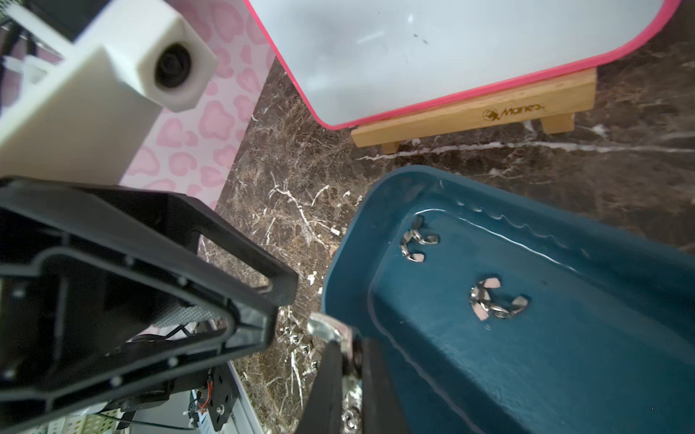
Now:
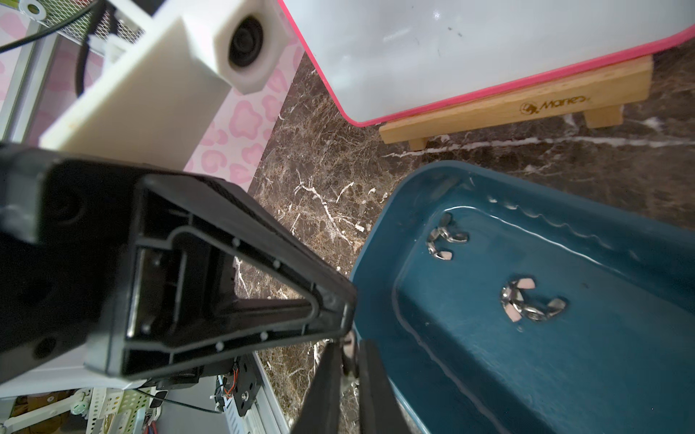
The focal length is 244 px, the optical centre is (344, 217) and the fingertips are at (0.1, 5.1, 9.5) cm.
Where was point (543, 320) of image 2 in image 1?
[508, 317]
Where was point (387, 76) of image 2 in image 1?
[359, 79]
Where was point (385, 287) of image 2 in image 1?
[361, 290]
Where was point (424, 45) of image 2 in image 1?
[391, 51]
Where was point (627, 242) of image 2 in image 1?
[579, 241]
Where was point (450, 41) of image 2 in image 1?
[416, 47]
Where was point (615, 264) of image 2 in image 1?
[570, 262]
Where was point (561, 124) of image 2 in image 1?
[521, 130]
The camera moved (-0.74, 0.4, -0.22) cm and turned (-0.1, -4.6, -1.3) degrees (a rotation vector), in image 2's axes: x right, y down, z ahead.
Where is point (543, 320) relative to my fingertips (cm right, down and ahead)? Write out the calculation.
In image 1: (508, 317)
Lens distortion: small
With the camera's turn undone = (508, 317) rotated by (0.1, 4.6, 1.3) degrees = (535, 327)
Parallax in x = 535 − 543 = -8 px, too small to triangulate
Estimated depth ≈ 17.9 cm
Right of the camera ≈ 14.7 cm
Down from the camera ≈ 7.0 cm
Offset = (right, down, depth) − fingertips = (14.7, 7.0, 17.9) − (0.1, 5.1, 9.5) = (14.6, 1.9, 8.4) cm
If I closed now, would that point be between the fingertips? no
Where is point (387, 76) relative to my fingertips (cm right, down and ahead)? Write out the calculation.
In image 1: (359, 79)
Lens distortion: small
With the camera's turn undone = (359, 79) rotated by (0.1, 4.6, 1.3) degrees = (382, 78)
Parallax in x = 382 − 387 = -5 px, too small to triangulate
Estimated depth ≈ 23.9 cm
Right of the camera ≈ 4.3 cm
Down from the camera ≈ -13.0 cm
Offset = (right, down, depth) − fingertips = (4.3, -13.0, 23.9) − (0.1, 5.1, 9.5) = (4.2, -18.1, 14.4) cm
If I closed now, would that point be between the fingertips? no
